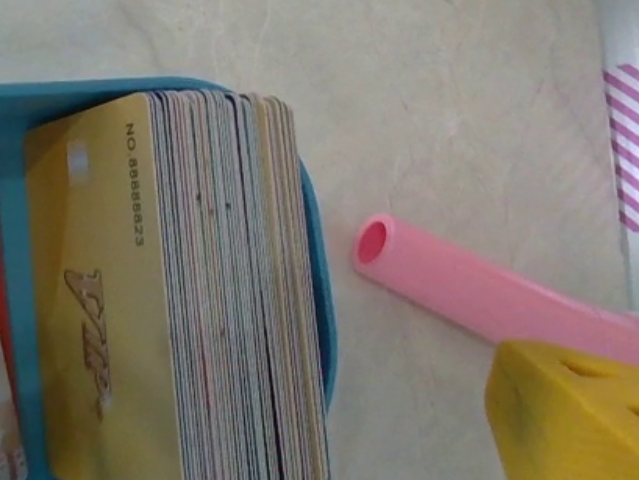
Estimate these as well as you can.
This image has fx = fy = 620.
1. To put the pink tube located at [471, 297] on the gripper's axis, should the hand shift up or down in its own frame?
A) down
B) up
A
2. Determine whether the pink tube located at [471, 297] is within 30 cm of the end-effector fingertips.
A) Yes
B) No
A
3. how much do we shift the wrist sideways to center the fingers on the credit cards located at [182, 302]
Left by 1.1 cm.
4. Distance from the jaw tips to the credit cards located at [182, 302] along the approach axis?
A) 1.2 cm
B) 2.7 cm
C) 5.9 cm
B
